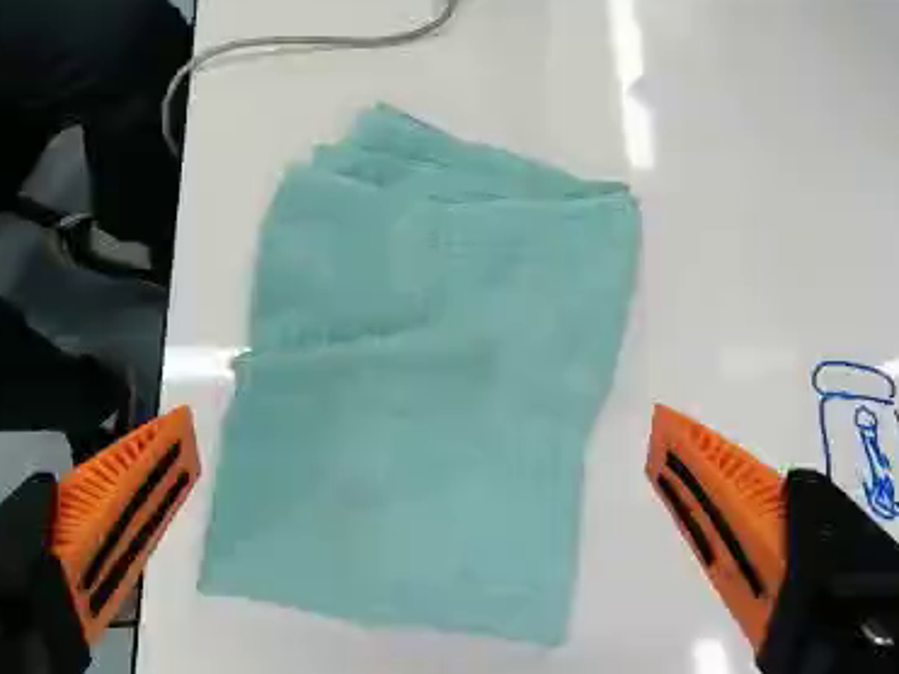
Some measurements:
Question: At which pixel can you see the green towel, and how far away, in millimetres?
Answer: (427, 381), 263 millimeters

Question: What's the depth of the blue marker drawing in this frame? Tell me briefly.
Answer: The depth of the blue marker drawing is 290 millimeters.

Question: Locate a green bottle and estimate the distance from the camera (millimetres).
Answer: This photo doesn't show any green bottle.

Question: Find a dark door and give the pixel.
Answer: The camera can't see the dark door from here.

